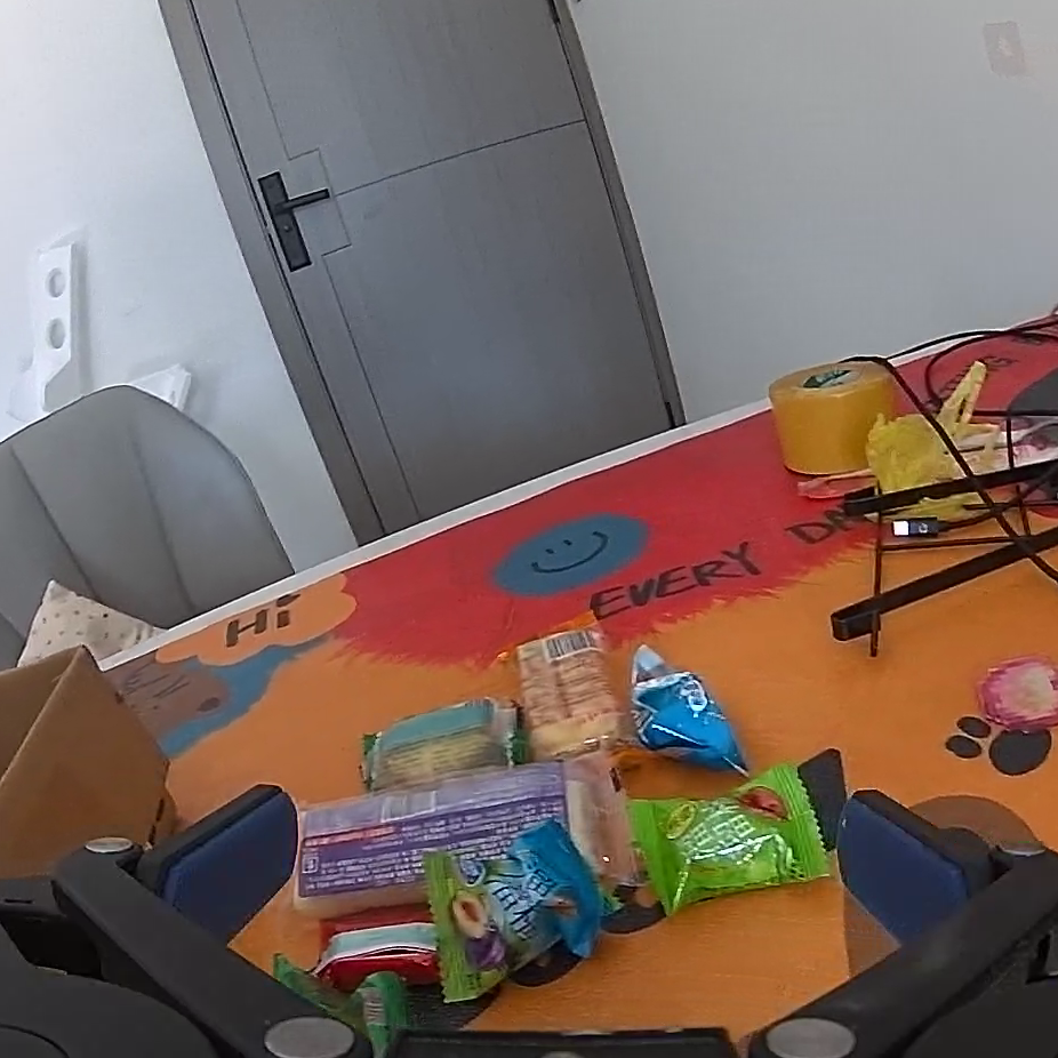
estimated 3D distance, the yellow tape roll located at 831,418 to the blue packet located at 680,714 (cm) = 25.0
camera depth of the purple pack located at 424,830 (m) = 0.289
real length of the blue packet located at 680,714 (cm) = 4.9
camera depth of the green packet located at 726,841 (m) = 0.251
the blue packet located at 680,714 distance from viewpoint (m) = 0.307
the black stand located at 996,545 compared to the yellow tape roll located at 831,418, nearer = black stand
